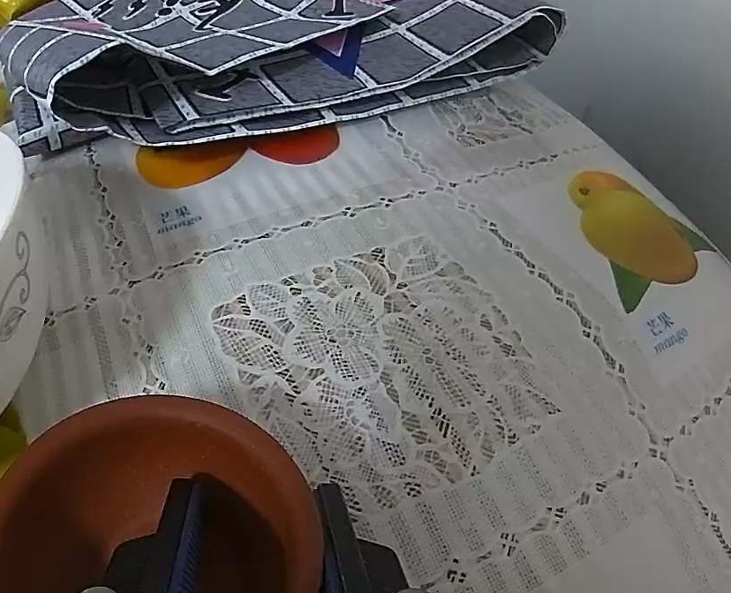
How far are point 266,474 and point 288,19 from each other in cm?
23.3

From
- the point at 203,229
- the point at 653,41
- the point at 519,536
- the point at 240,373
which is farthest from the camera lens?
the point at 653,41

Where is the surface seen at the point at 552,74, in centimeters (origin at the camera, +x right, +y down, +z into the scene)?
(15.9, -18.2, 40.5)

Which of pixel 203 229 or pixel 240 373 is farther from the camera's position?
pixel 203 229

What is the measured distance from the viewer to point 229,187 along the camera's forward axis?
0.652ft

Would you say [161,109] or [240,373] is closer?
[240,373]

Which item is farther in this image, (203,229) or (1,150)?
(203,229)

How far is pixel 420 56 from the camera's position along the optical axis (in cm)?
23.5

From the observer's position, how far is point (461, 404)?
0.466ft

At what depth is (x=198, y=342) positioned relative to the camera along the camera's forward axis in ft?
0.497

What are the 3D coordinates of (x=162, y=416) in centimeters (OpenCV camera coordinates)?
(-4.0, 2.4, 10.1)

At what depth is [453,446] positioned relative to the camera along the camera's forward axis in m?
0.134

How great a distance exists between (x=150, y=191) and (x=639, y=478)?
0.632 ft

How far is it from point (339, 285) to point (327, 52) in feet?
0.426

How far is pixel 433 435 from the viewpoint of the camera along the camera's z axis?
0.446 feet

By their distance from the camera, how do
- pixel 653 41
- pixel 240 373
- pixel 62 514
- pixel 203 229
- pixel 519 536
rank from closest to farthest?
1. pixel 62 514
2. pixel 519 536
3. pixel 240 373
4. pixel 203 229
5. pixel 653 41

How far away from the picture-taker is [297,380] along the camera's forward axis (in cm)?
14.5

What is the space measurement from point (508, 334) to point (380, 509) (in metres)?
0.065

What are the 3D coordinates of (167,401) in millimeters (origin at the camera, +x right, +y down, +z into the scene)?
(-40, 21, 103)

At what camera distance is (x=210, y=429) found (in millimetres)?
102

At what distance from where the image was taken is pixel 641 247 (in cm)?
18.4

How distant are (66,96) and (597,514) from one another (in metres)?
0.213

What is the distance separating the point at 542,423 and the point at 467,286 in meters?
0.049
